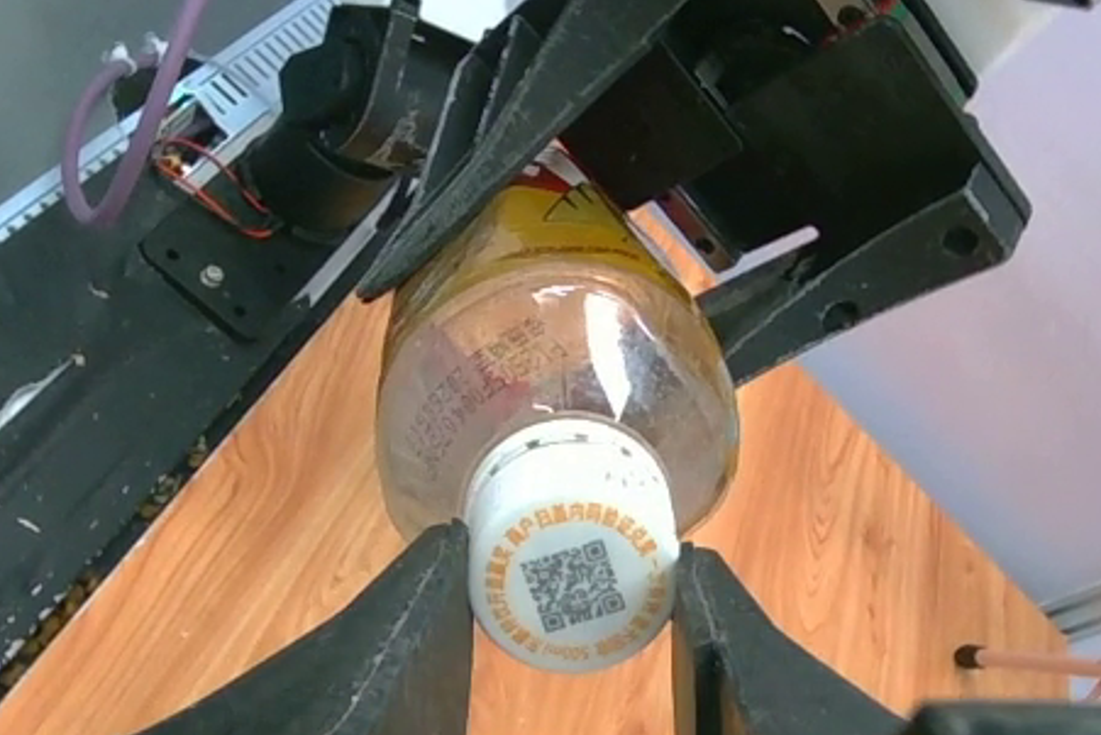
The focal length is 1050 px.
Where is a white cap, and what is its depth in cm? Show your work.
Pixel: (565, 506)
Endpoints: (564, 418), (581, 669)
Apparent size = sqrt((581 - 564)^2 + (669 - 418)^2) = 252 px
Physical size: about 3.5 cm
Distance from the camera = focal length * physical size / apparent size = 1050 * 3.5 / 252 = 14.6 cm
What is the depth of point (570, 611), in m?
0.140
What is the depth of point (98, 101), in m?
0.516
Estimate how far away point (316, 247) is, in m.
0.563
